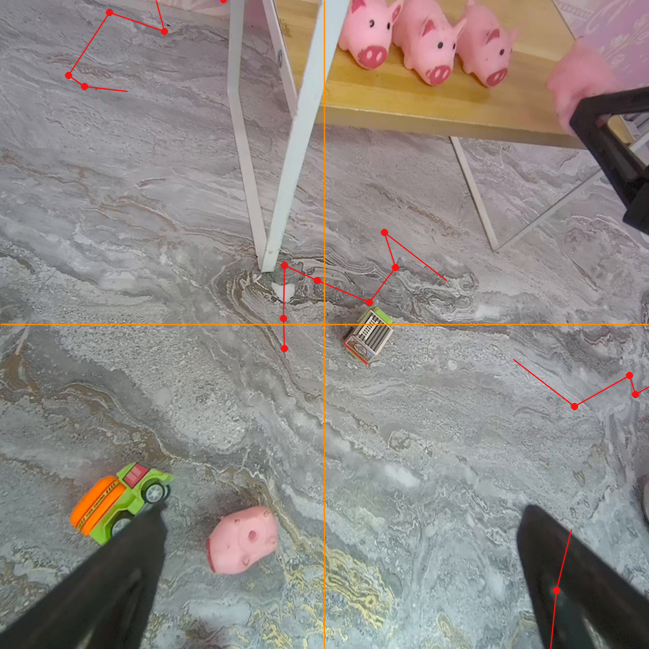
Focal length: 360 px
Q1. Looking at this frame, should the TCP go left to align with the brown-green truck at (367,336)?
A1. no

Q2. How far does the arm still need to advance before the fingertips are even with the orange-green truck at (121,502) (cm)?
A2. roughly 8.5cm

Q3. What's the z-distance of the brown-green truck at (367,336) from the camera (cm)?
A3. roughly 29.9cm

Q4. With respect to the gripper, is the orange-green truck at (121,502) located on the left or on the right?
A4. left

